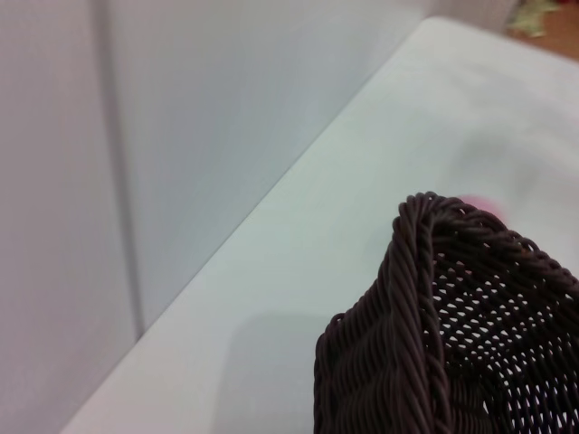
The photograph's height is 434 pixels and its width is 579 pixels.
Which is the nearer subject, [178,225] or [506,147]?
[178,225]

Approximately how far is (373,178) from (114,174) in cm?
30.6

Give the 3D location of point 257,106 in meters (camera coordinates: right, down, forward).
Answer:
(-0.019, -0.083, 0.406)

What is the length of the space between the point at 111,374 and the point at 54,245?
0.473 ft

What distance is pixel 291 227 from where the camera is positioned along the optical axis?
0.484 metres

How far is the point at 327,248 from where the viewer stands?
471mm

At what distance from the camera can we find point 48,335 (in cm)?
29.5

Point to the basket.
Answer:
(425, 361)

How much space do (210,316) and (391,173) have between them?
238 mm

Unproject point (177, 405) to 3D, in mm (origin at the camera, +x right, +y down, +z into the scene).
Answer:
(-70, 123, 367)

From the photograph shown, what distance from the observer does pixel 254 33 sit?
13.88 inches

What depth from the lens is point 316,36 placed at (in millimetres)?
447

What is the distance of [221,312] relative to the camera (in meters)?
0.419

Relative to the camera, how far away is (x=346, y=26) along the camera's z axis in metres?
0.500

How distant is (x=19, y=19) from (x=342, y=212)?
0.345 meters

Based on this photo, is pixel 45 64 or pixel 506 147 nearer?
pixel 45 64

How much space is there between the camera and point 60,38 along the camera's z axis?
0.216m

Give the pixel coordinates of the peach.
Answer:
(485,205)

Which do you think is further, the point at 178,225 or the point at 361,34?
the point at 361,34
